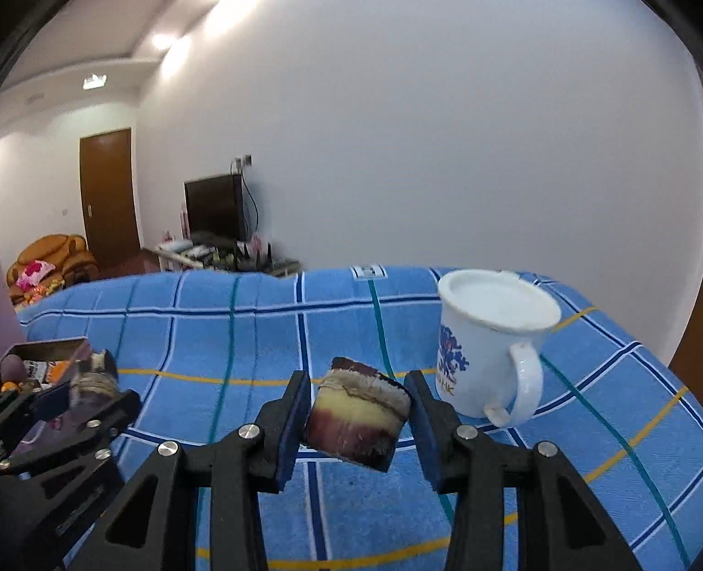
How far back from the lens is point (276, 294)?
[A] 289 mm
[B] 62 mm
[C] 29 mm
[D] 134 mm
A
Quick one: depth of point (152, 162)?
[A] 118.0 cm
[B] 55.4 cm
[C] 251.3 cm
C
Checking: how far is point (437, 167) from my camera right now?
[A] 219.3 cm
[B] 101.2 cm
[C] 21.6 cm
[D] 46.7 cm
B
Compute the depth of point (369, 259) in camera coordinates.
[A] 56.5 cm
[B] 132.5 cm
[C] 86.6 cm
B
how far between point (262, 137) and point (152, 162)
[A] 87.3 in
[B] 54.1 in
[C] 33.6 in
A
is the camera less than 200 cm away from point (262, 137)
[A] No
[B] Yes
B
